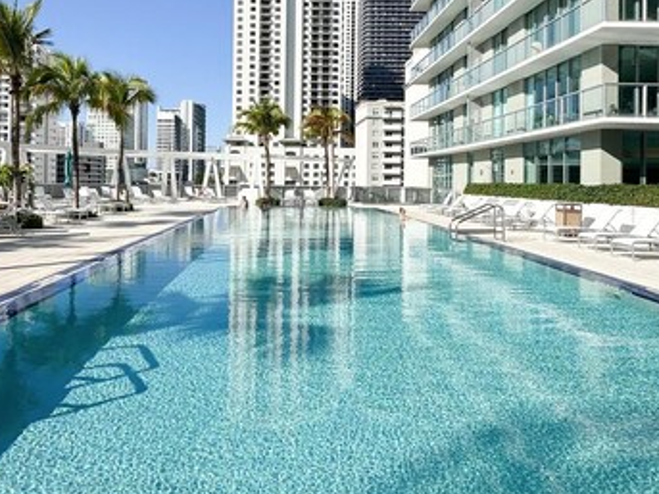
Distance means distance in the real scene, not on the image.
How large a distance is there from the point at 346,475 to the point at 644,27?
1980 centimetres

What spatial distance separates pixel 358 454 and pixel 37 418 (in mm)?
2498

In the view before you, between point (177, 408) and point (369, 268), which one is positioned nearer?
point (177, 408)

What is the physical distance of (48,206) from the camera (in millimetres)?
26301

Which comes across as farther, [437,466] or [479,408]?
[479,408]

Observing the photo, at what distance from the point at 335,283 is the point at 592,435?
6.80m

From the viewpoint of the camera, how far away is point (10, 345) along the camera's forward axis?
6.76m

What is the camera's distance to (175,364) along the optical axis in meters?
6.51

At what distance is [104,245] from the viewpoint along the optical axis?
15.8m

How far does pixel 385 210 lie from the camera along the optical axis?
38692 mm

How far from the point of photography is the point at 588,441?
16.6 ft

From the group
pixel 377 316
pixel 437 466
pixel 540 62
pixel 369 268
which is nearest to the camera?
pixel 437 466

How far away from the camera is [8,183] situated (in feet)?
75.8

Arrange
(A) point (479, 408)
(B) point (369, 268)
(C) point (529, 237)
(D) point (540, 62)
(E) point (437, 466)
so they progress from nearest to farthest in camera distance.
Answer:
1. (E) point (437, 466)
2. (A) point (479, 408)
3. (B) point (369, 268)
4. (C) point (529, 237)
5. (D) point (540, 62)

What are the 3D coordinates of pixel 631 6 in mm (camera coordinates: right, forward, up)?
(9484, 20221, 7637)

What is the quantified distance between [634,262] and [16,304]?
11.9m

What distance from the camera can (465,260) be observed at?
50.0 feet

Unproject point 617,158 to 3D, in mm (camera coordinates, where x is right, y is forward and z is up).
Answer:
(9439, 21640, 2999)

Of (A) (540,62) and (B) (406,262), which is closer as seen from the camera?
(B) (406,262)

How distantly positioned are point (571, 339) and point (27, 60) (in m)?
17.7

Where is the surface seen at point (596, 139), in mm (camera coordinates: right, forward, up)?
(8897, 21881, 3688)

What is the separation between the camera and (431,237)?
68.7ft

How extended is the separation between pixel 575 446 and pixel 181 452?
282 cm
